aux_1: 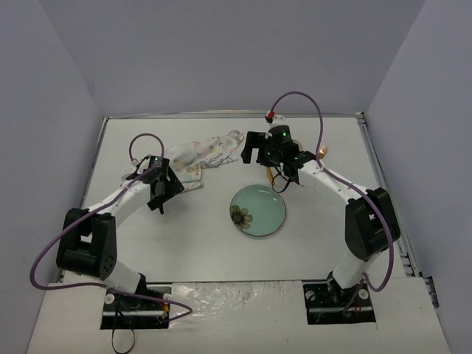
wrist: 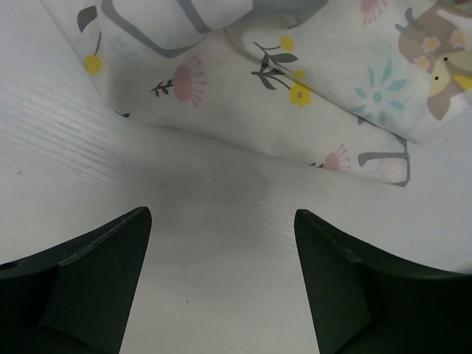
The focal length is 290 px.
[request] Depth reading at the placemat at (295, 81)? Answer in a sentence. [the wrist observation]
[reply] I'd say 164mm.
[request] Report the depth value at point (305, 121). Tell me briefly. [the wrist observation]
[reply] Close to 173mm.
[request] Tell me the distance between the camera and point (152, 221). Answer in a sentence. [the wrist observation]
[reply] It's roughly 177mm from the lens.
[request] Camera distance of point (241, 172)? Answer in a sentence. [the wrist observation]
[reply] Its depth is about 176mm.
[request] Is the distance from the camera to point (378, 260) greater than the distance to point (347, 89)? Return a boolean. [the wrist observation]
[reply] false
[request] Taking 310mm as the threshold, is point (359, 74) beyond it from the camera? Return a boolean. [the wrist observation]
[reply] false
